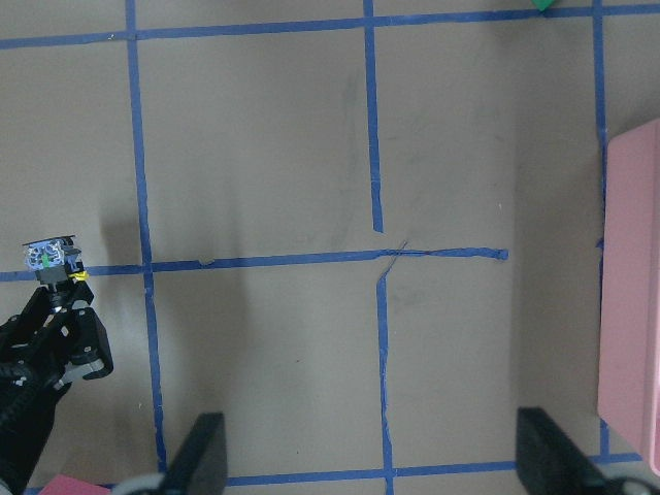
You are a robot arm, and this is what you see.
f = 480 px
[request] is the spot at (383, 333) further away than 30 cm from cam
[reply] yes
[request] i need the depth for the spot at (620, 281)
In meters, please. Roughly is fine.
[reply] 0.47 m
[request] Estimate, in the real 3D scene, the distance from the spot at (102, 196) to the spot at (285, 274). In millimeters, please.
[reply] 206 mm
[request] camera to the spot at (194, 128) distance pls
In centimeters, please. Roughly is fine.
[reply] 49 cm
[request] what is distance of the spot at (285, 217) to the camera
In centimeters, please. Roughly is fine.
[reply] 50 cm
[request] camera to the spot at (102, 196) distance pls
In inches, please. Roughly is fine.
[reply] 20 in
